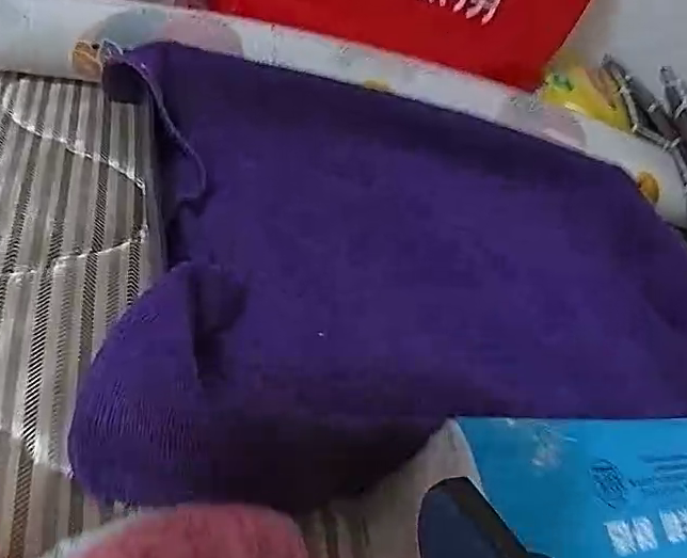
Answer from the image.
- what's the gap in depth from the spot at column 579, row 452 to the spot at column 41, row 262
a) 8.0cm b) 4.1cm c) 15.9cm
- b
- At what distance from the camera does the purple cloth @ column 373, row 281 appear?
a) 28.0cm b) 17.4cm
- a
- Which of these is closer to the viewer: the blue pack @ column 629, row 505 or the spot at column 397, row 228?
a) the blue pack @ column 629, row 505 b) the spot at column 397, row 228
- a
